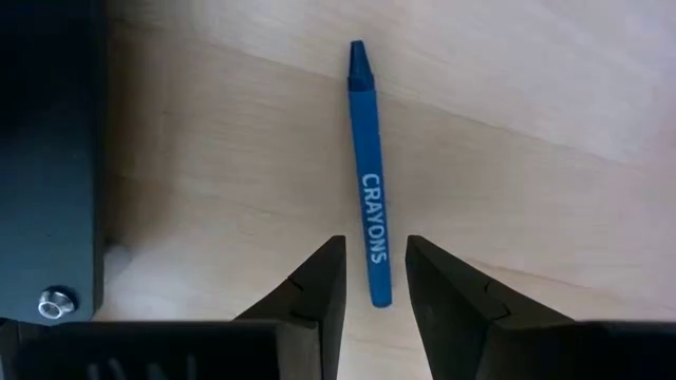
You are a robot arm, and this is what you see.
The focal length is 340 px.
Along the camera's viewing axis, the blue crayon @ (369,181) is ten centimetres out.
Looking at the spot at pixel (256,173) and the black frame rail @ (48,158), the camera sits closer to the black frame rail @ (48,158).
Of the two, the spot at pixel (240,242) and the spot at pixel (539,358), the farther is the spot at pixel (240,242).
The spot at pixel (165,35) and the spot at pixel (642,227) differ in depth, and the closer of them is the spot at pixel (165,35).
From the lens, the spot at pixel (373,40) is about nine centimetres away.
Going straight from the black frame rail @ (48,158) to the spot at pixel (165,35) covers four centimetres.
The spot at pixel (308,136) appears at a camera distance of eleven centimetres.
